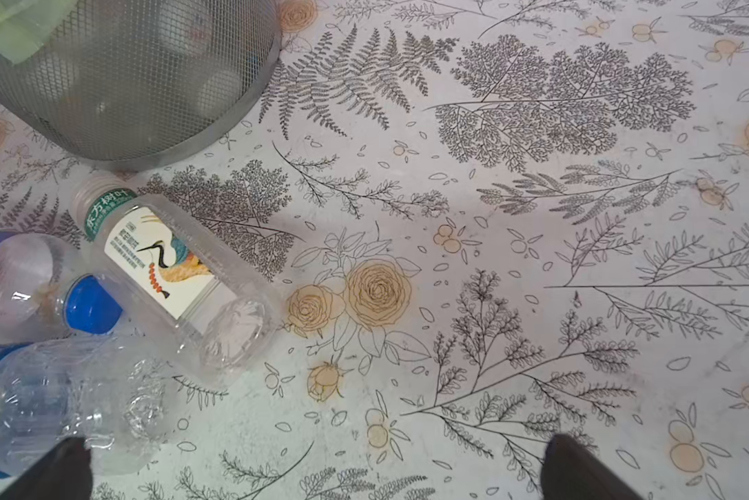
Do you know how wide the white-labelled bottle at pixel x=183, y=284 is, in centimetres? roughly 5.8 centimetres
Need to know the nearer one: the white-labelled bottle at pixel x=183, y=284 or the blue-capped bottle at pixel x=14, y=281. the white-labelled bottle
